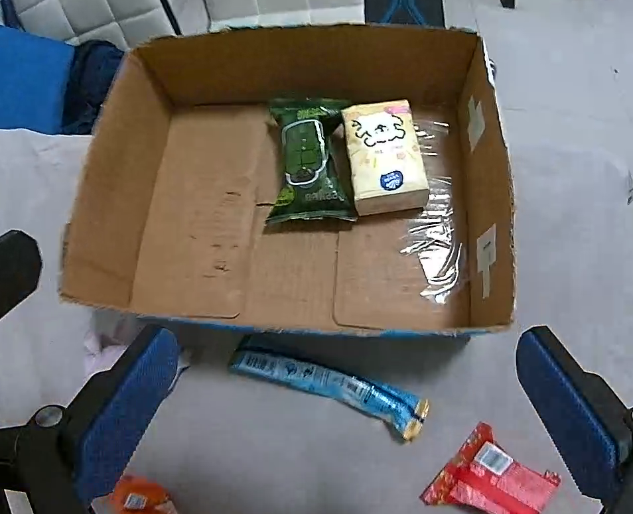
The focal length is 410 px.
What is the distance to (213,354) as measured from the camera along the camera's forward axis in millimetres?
352

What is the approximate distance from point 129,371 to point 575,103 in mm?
1539

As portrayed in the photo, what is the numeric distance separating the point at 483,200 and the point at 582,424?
0.26 meters

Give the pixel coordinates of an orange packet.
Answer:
(153,511)

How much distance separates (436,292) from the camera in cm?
33.9

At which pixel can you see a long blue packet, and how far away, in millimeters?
(329, 385), 321 millimeters

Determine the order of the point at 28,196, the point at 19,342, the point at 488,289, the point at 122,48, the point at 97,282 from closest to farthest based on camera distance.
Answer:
the point at 488,289, the point at 97,282, the point at 19,342, the point at 28,196, the point at 122,48

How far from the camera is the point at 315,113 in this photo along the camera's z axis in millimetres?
346

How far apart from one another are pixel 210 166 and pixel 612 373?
44.6 centimetres

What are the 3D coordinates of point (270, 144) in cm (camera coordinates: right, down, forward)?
(-4.7, -11.1, 39.8)

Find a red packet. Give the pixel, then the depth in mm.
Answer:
(492, 485), 269 mm

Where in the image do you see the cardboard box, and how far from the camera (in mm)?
(103, 186), 321 mm

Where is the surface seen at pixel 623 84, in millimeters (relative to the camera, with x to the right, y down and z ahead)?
(1204, -648, 1164)

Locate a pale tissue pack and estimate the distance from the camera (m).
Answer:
(385,160), 0.325 m

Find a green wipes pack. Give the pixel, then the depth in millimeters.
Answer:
(309, 170), 343 millimeters

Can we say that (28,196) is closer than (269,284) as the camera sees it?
No

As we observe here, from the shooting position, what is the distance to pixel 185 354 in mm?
351

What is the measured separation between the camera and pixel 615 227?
33.7 cm

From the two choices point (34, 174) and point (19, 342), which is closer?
point (19, 342)

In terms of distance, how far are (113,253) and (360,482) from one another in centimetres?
29.1

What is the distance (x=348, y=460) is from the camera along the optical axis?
31.4 cm

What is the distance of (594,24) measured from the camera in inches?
49.80

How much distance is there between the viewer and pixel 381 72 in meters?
0.35
